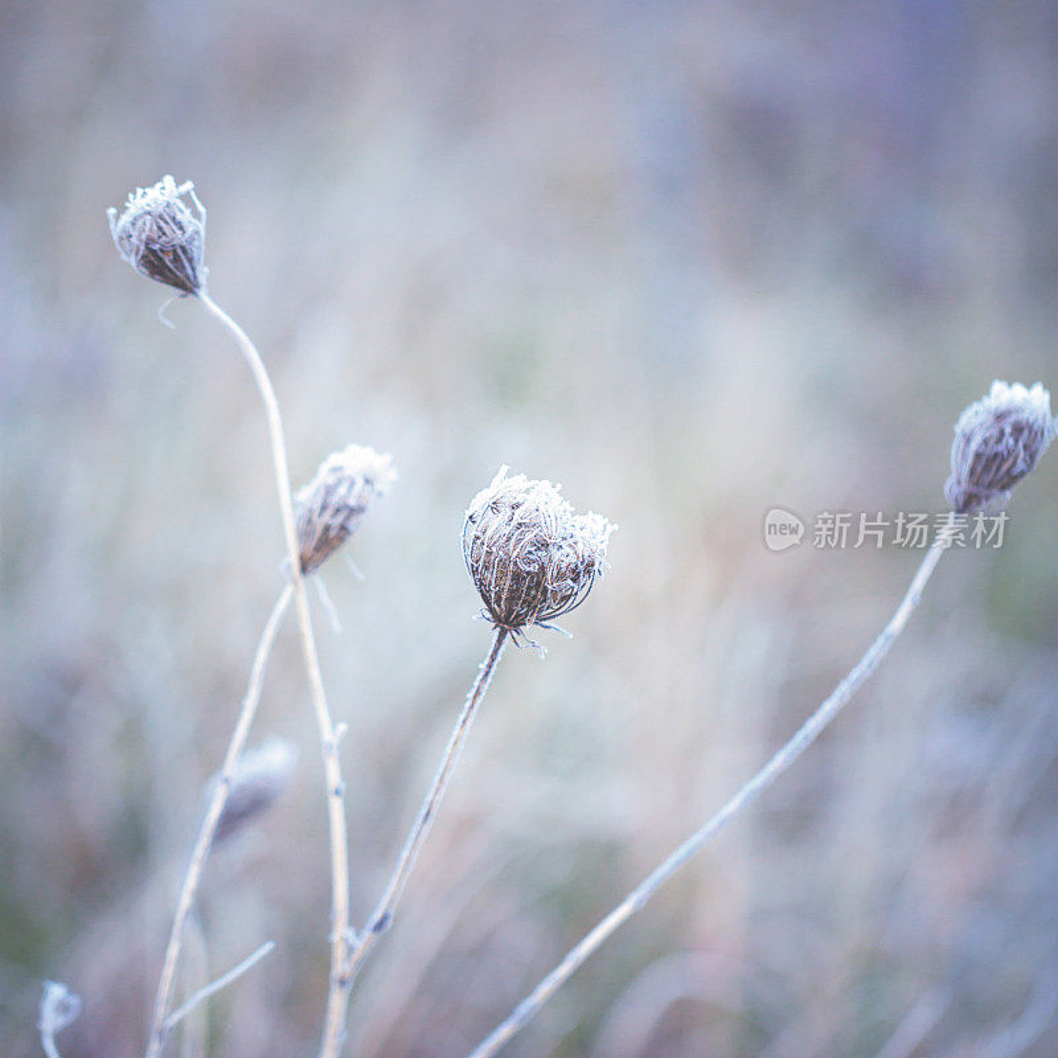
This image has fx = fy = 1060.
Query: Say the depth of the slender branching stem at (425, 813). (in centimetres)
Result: I'd say 22.9 cm.
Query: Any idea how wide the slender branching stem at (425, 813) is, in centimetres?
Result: About 0.3 cm, judging by the image.
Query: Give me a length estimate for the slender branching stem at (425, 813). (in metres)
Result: Looks like 0.085 m.
